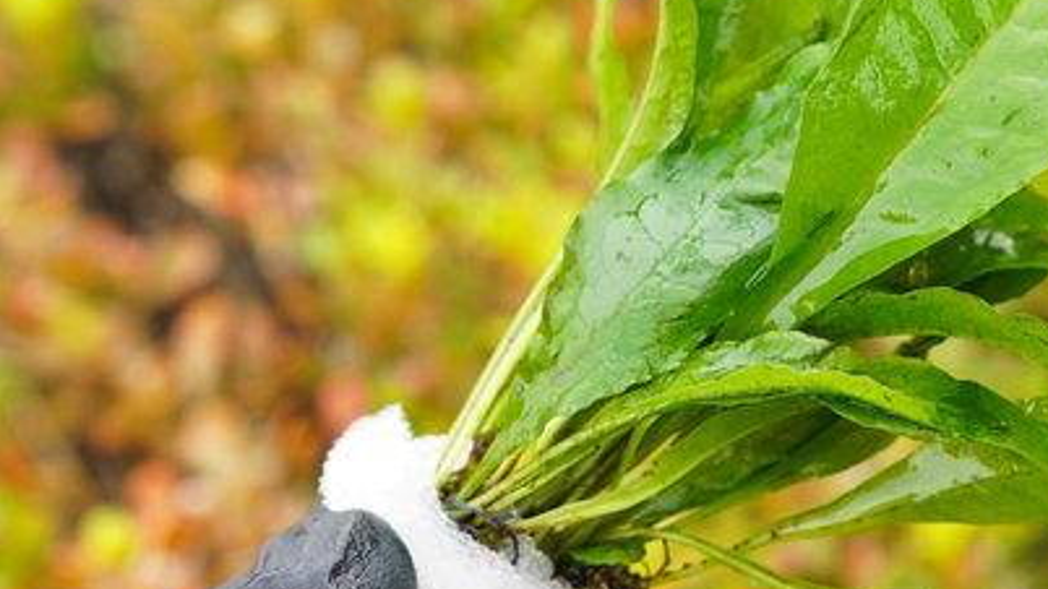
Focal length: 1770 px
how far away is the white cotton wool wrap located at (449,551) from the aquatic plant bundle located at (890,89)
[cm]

8.1 centimeters

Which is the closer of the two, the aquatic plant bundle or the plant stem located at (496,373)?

The aquatic plant bundle

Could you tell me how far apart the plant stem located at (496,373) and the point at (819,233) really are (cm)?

4.9 centimeters

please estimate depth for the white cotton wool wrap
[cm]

21.5 centimeters

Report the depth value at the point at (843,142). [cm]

18.8 centimeters

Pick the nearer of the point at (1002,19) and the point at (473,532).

The point at (1002,19)

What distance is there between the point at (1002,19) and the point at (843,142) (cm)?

2.1 centimeters

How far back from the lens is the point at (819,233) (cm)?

19.6 centimeters

